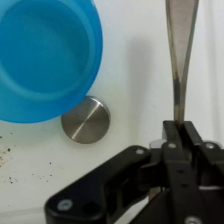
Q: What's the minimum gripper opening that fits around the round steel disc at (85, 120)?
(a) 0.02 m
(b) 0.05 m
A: b
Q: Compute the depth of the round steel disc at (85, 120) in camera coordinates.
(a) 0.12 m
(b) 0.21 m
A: b
